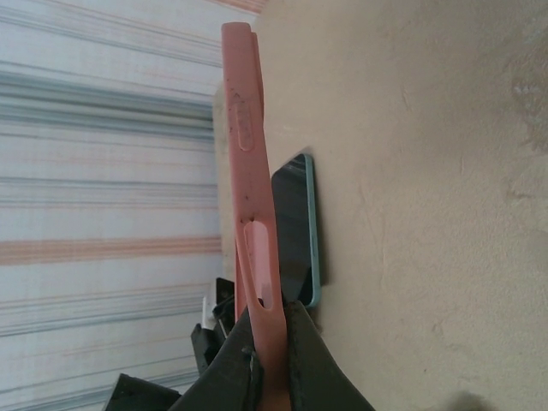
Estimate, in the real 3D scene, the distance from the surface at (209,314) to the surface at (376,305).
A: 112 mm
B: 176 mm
B: 176 mm
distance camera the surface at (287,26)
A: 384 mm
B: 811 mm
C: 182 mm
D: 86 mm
A: 384 mm
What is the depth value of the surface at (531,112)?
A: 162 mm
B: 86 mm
A: 162 mm
